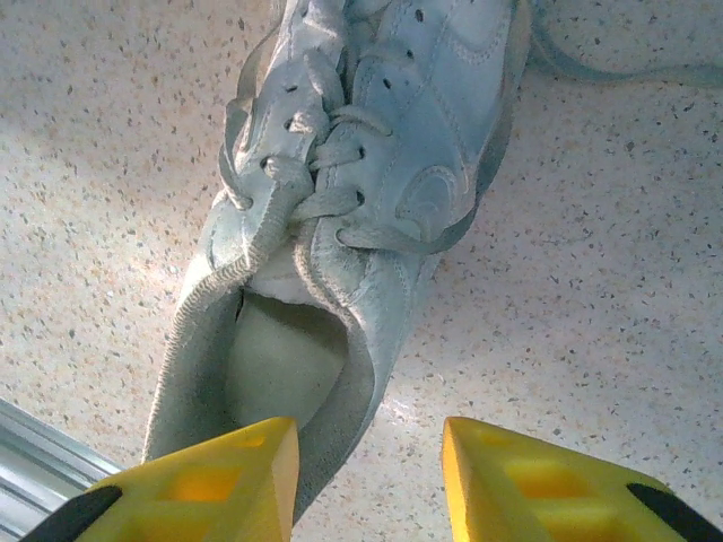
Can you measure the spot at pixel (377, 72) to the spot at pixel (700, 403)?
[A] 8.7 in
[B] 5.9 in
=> A
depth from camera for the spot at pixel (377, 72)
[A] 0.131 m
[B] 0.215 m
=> A
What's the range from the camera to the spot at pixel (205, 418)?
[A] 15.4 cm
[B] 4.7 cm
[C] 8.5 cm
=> A
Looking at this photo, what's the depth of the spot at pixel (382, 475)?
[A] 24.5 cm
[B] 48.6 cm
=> A
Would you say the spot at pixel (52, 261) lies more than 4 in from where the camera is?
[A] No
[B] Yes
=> B
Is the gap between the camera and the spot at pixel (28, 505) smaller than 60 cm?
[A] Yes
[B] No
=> A
